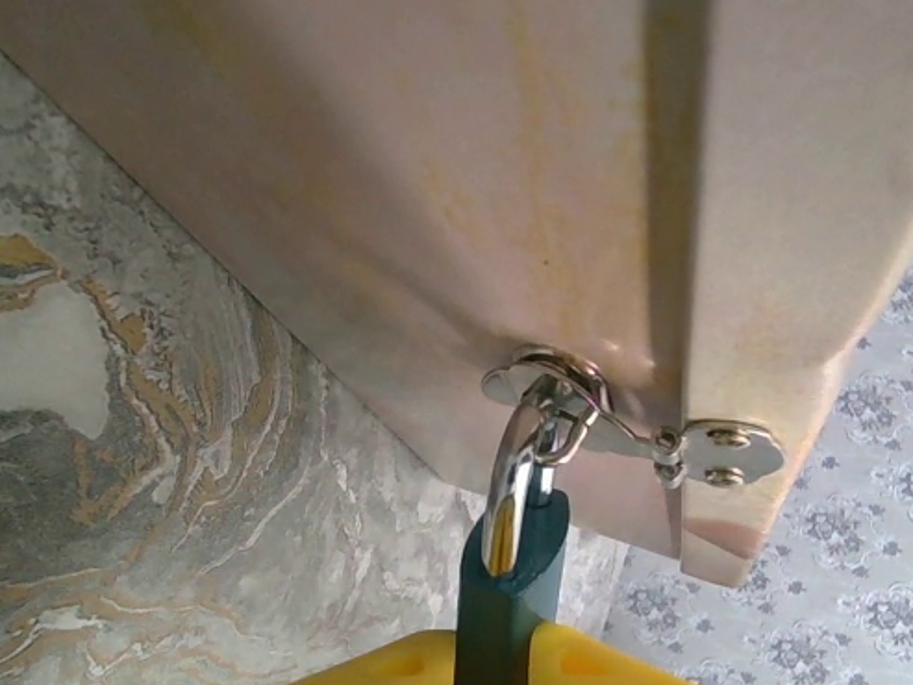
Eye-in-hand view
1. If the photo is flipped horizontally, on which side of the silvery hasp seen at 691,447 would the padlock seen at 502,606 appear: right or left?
right
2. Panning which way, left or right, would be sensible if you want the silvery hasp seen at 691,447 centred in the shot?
right
